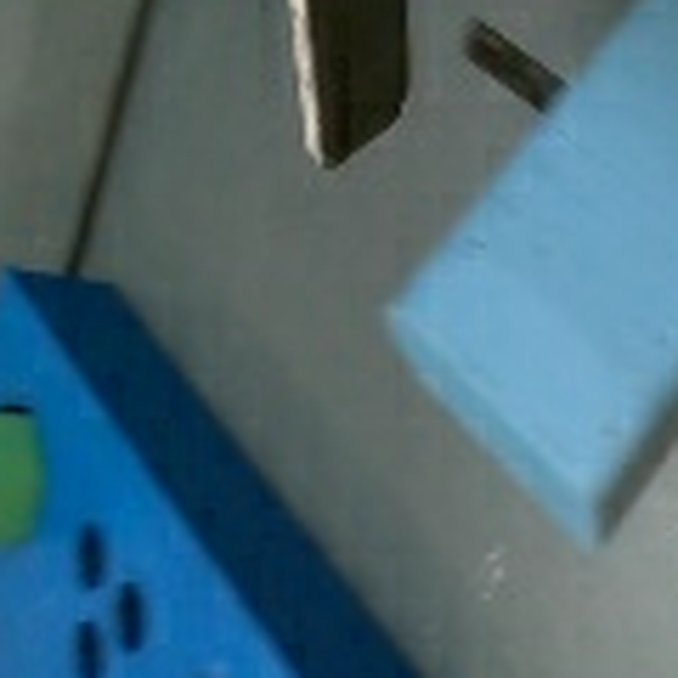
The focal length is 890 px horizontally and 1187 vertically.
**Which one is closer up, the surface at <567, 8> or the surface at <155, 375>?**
The surface at <567, 8>

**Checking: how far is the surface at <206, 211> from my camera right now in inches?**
About 14.5 in

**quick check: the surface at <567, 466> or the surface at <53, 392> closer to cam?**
The surface at <567, 466>

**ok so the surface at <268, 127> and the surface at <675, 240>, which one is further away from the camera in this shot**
The surface at <268, 127>

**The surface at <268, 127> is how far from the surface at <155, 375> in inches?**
About 3.3 in

